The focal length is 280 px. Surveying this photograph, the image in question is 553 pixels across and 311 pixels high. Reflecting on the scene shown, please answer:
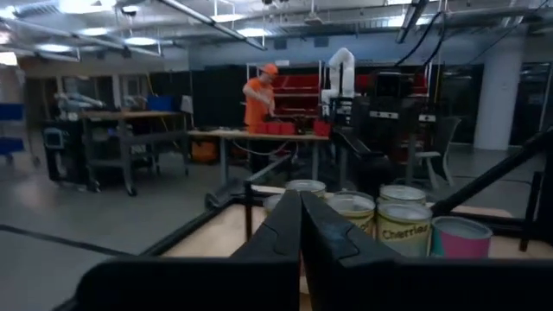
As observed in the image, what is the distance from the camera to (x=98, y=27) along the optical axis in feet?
15.493

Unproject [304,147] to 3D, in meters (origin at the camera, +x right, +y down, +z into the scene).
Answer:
(0.325, -0.135, 3.488)

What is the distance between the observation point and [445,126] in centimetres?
300.6

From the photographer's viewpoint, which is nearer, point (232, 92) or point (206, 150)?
point (232, 92)

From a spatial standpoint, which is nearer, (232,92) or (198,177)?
(232,92)

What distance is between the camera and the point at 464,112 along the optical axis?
4034mm

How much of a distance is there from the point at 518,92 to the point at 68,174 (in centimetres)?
633.7

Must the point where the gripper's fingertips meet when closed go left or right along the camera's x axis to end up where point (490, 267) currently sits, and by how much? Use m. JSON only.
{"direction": "right", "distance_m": 0.017}

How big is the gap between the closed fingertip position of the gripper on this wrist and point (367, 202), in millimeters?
318

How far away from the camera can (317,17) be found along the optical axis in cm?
408.1

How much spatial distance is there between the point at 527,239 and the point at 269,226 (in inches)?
22.98

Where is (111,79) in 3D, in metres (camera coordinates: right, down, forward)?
(-2.877, -1.368, 4.794)

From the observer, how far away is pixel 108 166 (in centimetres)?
376.3

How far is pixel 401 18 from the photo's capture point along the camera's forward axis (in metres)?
3.953

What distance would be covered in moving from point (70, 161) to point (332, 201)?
4374mm

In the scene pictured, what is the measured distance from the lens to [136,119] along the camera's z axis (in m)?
3.869

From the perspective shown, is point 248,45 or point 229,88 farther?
point 248,45

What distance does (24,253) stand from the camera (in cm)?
211.6

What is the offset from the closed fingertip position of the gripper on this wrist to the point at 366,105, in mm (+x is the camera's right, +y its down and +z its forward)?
(148, -113, 392)

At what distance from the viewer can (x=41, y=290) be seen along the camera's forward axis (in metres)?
1.681

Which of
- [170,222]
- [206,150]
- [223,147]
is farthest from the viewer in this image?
[206,150]

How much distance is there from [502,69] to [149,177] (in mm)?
5294

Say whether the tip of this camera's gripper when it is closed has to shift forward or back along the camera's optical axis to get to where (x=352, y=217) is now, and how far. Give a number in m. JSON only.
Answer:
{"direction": "forward", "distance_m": 0.253}

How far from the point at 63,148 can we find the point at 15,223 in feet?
4.383

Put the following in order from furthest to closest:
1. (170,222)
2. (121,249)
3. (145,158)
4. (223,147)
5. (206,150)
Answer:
1. (206,150)
2. (145,158)
3. (223,147)
4. (170,222)
5. (121,249)

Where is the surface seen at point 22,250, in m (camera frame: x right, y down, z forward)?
(-1.992, 0.717, 2.159)

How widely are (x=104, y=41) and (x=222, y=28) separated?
214.9 centimetres
